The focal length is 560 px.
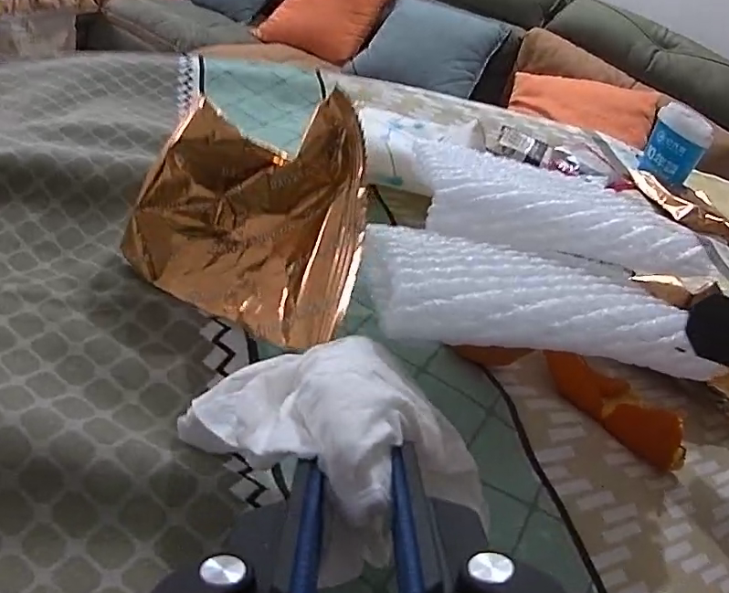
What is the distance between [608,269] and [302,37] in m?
1.764

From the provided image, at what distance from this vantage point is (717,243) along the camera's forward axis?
1.297 ft

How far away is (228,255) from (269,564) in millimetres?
113

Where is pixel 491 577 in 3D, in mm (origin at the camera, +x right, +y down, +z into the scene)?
(18, 40, 73)

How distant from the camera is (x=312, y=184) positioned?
0.551ft

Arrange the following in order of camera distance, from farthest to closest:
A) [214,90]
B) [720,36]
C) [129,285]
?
[720,36] > [214,90] > [129,285]

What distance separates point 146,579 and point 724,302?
164 mm

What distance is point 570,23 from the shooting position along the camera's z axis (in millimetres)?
1453

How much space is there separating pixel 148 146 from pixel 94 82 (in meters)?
0.096

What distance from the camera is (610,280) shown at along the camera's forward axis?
17.4 cm

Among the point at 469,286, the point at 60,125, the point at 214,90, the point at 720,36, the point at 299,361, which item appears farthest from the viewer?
the point at 720,36

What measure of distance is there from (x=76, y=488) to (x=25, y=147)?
0.514 feet

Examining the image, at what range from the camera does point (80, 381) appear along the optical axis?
0.142 metres

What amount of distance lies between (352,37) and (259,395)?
69.33 inches

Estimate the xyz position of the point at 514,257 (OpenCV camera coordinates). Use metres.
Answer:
(0.048, -0.013, 0.174)

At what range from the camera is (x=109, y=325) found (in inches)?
6.37

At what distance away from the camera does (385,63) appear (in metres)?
1.553

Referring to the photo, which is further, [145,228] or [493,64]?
[493,64]

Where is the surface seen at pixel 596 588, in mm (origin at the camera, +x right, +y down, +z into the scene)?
(67, 83, 137)

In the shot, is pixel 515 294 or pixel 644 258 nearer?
pixel 515 294

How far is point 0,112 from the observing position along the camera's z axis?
244mm

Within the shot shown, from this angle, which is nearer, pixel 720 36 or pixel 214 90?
pixel 214 90

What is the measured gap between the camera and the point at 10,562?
10.0 cm
